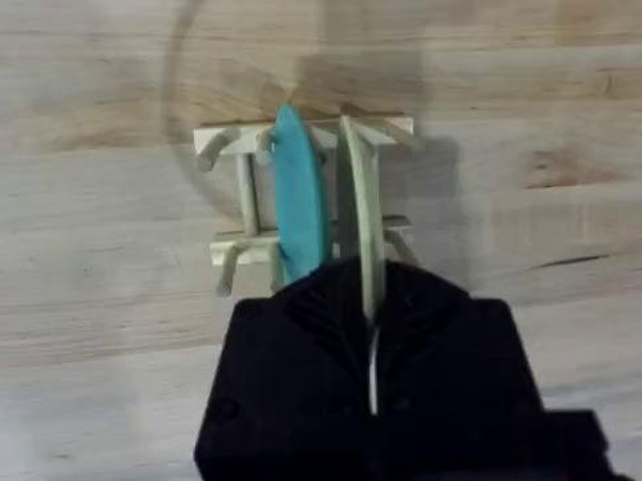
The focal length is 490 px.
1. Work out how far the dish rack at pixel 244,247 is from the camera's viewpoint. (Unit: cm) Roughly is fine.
30
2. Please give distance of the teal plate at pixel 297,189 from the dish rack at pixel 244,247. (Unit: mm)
80
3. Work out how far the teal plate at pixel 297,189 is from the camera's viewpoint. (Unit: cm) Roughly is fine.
24
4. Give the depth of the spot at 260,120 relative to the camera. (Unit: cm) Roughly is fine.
29
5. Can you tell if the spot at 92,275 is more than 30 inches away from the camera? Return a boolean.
false
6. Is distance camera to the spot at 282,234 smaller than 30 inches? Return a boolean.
true
